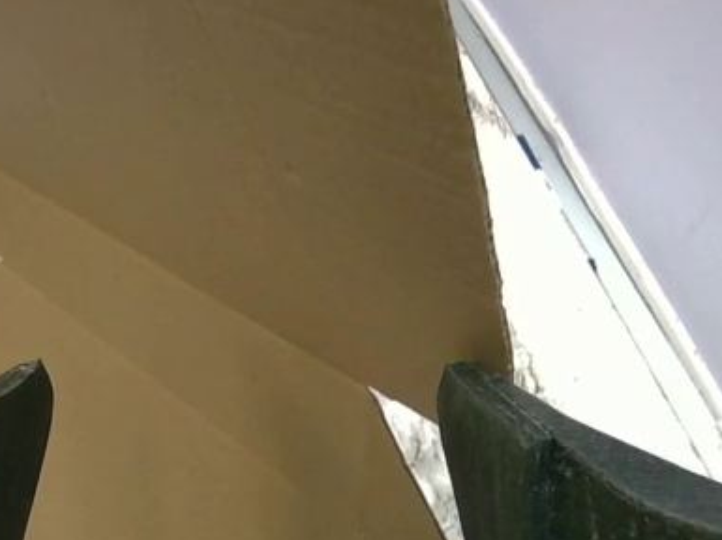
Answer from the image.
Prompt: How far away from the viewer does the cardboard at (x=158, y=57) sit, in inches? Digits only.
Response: 6.2

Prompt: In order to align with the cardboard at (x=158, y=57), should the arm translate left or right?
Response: left

